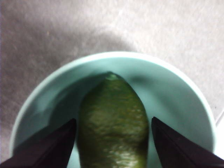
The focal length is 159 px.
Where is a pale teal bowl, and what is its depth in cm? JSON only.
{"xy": [175, 98], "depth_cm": 11.5}
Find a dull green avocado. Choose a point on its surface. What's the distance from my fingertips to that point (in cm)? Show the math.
Where the fingertips would meet: pixel (115, 122), depth ≈ 12.3 cm
Dull green avocado: pixel (112, 122), depth ≈ 9.5 cm
Ahead = object depth − fingertip depth = 9.5 − 12.3 = -2.8 cm
Right of the fingertips ≈ -0.2 cm
Down from the fingertips ≈ -0.7 cm
Distance = √(ahead² + right² + down²) = √((-2.8)² + (-0.2)² + (-0.7)²) = 2.9 cm
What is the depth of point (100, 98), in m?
0.103
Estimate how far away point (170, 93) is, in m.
0.115
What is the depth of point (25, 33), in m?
0.134
